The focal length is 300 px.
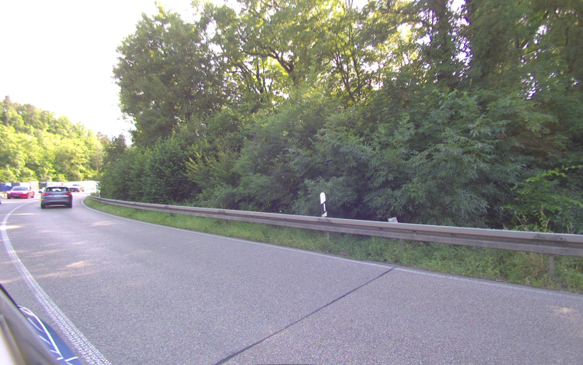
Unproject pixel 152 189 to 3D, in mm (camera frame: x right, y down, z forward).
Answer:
(-7645, 445, 17285)

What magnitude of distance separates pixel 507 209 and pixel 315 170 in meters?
4.96

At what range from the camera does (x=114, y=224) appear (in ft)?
40.3

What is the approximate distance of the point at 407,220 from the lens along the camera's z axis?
6727 mm

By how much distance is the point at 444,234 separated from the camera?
215 inches

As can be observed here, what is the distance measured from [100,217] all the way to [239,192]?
8.32m

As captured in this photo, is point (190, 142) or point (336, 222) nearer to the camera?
point (336, 222)

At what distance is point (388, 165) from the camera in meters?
7.36

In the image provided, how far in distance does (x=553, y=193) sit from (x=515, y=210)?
769mm

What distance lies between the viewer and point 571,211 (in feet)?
21.4

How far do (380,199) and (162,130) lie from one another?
87.7ft

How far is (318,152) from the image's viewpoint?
1008cm

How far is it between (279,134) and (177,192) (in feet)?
28.8

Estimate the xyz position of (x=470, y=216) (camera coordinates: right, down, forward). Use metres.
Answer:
(3.67, 0.68, 6.05)

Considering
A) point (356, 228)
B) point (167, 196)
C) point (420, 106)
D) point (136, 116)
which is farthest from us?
point (136, 116)

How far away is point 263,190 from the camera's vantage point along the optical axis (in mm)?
9529

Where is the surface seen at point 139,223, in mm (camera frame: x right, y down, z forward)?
(-6270, 1723, 12849)

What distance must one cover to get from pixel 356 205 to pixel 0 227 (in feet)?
42.8

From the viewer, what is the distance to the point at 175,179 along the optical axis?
16.9m

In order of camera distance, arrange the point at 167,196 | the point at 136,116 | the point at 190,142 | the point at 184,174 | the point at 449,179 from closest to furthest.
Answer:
1. the point at 449,179
2. the point at 184,174
3. the point at 167,196
4. the point at 190,142
5. the point at 136,116

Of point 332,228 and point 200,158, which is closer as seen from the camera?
point 332,228

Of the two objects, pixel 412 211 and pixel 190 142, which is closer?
pixel 412 211

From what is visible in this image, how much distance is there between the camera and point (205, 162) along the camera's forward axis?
1784cm
